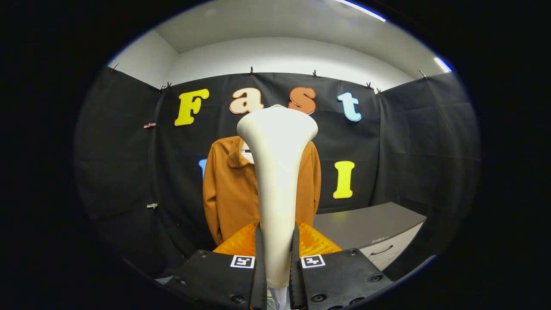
- farther from viewpoint the spot at 185,178 vs the brown jacket at 227,190: The spot at 185,178.
- Distance (the grey cabinet at 370,227, the brown jacket at 227,190): 56.8 cm.
- the grey cabinet at 370,227 distance to camera: 40.4 cm.
- far object the white garment steamer at 277,172 vs the spot at 236,84: The spot at 236,84.
- the spot at 339,132 distance from viewpoint: 91.9 cm.
- the spot at 389,134 to the spot at 221,254 depth separation: 83.0 cm.
